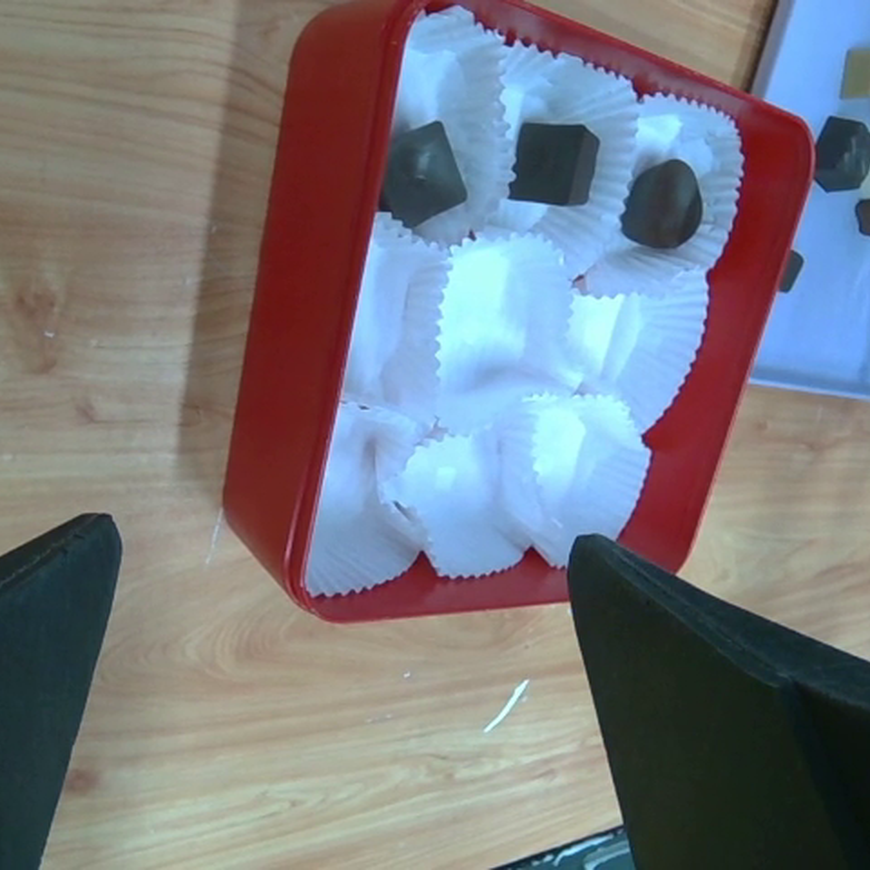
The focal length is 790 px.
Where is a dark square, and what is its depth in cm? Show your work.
Position in the image: (557, 145)
Edges: (550, 204), (560, 125)
Span in the image = sqrt((560 - 550)**2 + (204 - 125)**2) = 80 px
True span ~ 2.6 cm
Depth = focal length * true span / span in the image = 790 * 2.6 / 80 = 25.7 cm
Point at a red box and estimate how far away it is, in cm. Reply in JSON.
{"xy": [343, 77], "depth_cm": 20.9}
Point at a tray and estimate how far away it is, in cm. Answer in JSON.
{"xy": [845, 345], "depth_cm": 42.5}
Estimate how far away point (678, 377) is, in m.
0.322
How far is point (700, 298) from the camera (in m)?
0.313
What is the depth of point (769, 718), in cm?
7.8
